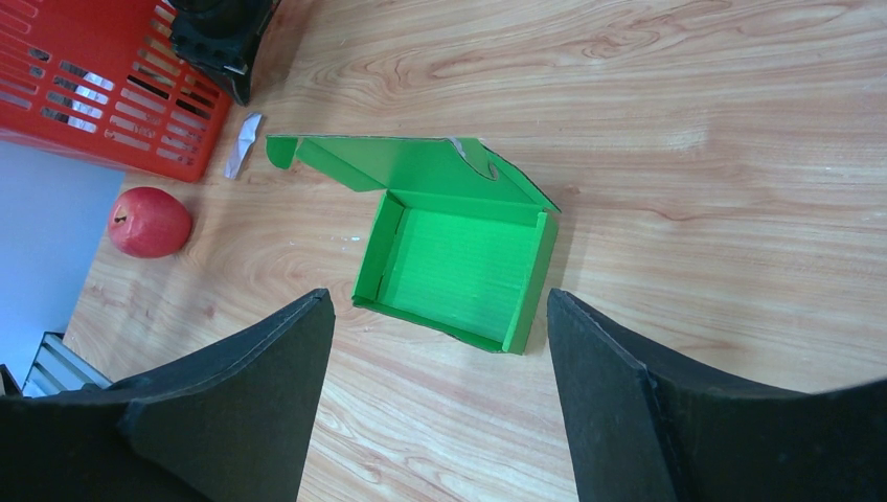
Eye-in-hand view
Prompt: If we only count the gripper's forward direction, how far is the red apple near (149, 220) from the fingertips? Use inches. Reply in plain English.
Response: Only counting the approach direction, the red apple near (149, 220) is forward of the fingertip plane by 9.4 in.

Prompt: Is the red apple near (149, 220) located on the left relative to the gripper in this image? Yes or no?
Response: Yes

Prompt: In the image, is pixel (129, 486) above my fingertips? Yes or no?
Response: No.

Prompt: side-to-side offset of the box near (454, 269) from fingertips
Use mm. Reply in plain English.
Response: The horizontal offset in the image from the tool tip to the box near (454, 269) is 16 mm to the right.

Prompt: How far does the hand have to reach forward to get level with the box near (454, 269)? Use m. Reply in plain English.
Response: The box near (454, 269) lies ahead of the gripper tips, along the gripper axis, by 0.101 m.

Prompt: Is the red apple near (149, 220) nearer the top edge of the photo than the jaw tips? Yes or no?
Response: Yes.

